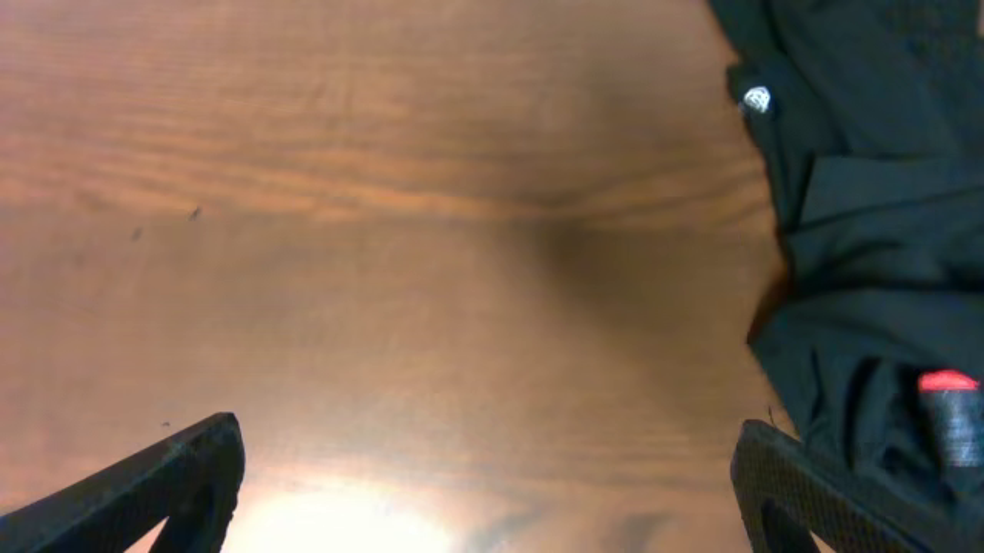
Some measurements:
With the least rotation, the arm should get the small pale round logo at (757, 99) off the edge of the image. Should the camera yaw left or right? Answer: left
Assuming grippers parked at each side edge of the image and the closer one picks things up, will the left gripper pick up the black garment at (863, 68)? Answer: no
